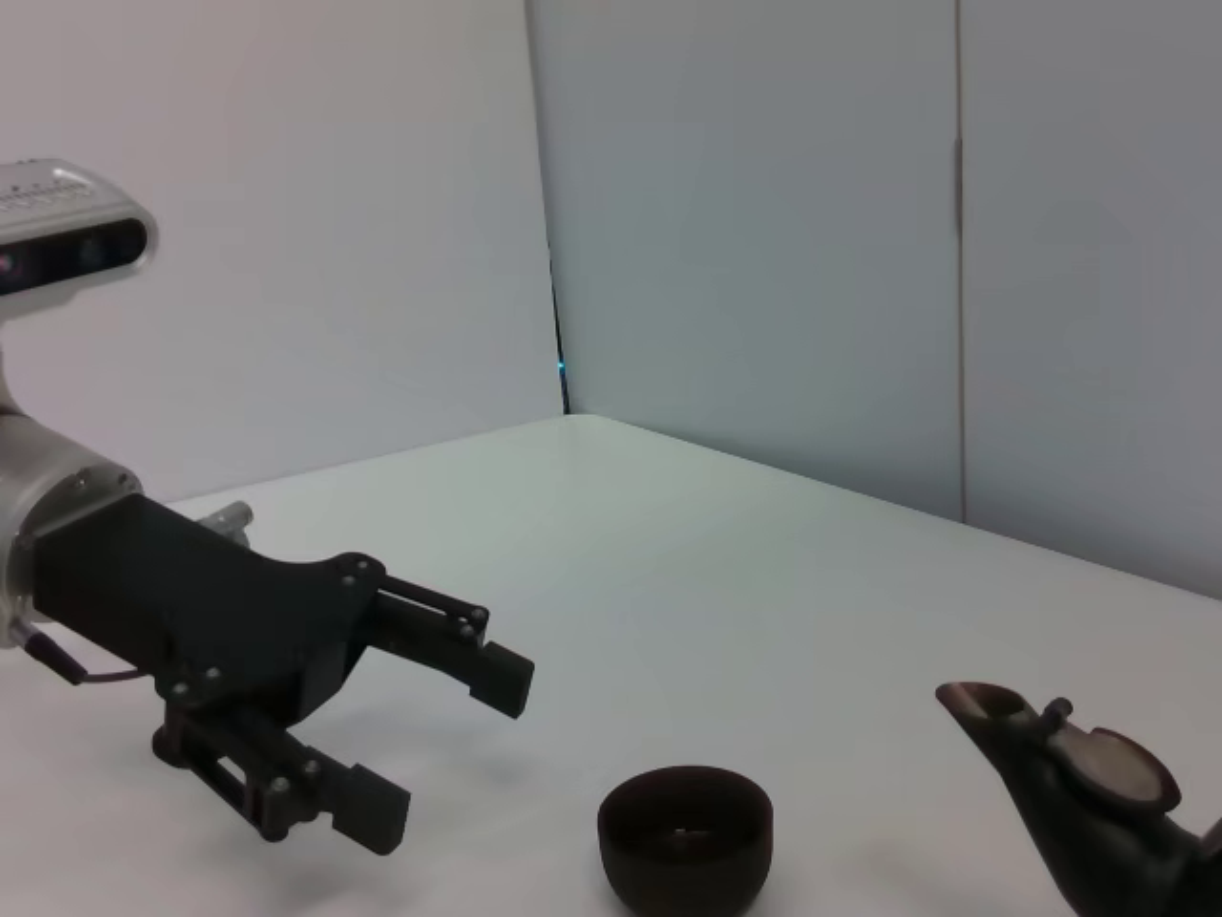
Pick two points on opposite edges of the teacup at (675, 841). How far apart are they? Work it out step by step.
Physical size ≈ 4.9 cm
Edge pixels: (600, 841), (772, 841)
Size in pixels = 772 - 600 = 172 px
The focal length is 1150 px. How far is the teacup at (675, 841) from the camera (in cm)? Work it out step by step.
Depth = focal length × physical size / size in pixels = 1150 × 4.9 / 172 = 32.8 cm
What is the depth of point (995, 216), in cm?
59.4
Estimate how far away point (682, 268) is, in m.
0.808
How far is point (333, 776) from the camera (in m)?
0.315
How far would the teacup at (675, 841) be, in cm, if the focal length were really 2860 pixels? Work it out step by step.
Depth = focal length × physical size / size in pixels = 2860 × 4.9 / 172 = 81.5 cm
